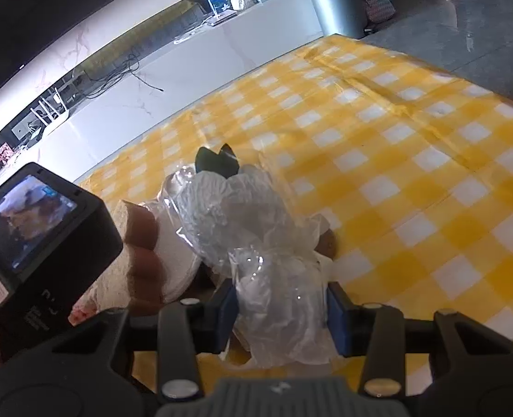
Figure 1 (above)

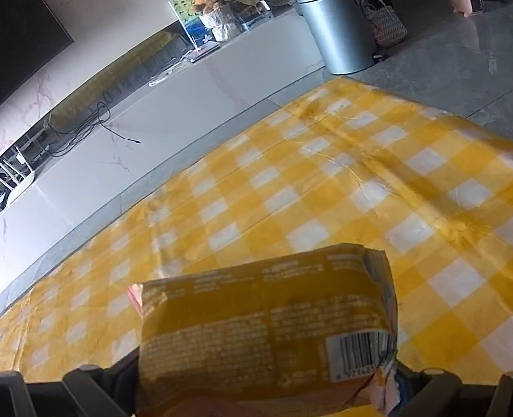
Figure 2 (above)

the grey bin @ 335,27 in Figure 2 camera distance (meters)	1.36
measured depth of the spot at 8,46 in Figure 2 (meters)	1.25
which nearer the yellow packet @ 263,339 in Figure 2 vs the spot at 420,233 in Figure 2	yellow packet @ 263,339 in Figure 2
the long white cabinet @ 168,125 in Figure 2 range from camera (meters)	1.56
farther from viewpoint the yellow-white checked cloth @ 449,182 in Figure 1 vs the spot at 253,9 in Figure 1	spot at 253,9 in Figure 1
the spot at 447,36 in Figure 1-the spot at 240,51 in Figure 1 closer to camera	spot at 447,36 in Figure 1
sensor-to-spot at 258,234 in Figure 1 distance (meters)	0.13
